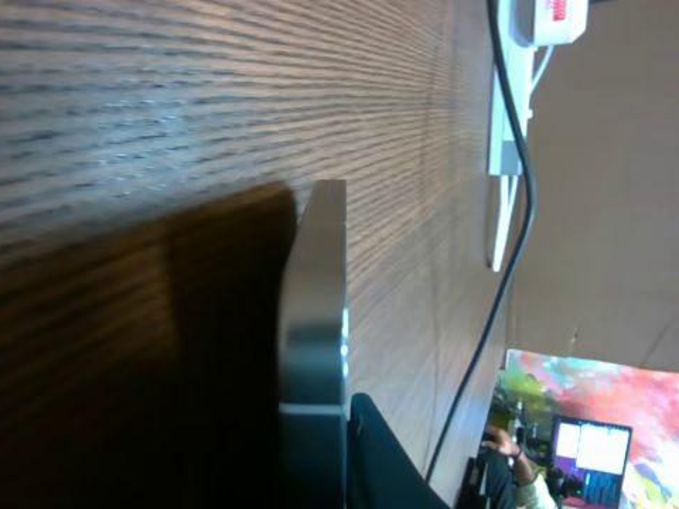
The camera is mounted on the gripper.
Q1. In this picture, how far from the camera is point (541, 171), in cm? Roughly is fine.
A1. About 76 cm from the camera.

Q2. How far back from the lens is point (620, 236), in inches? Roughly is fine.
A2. Roughly 29 in from the viewpoint.

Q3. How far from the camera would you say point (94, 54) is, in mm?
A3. About 60 mm from the camera.

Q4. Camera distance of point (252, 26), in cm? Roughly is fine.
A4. Depth: 9 cm.

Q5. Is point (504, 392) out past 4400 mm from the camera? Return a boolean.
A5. False

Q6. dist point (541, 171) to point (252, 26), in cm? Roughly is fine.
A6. Roughly 76 cm.

